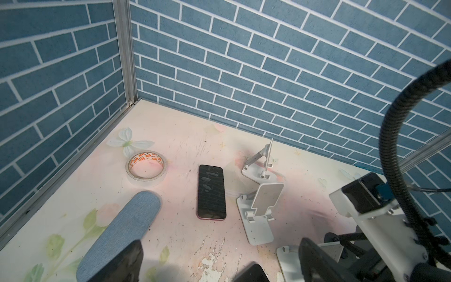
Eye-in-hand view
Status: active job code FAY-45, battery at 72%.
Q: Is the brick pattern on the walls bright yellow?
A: No, the bricks are blue.
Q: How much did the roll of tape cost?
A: Can't tell from the photo.
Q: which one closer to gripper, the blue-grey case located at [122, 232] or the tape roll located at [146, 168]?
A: the blue-grey case
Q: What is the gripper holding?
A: It doesn't appear to be holding anything.
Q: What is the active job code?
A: The active job code is FAY-45.
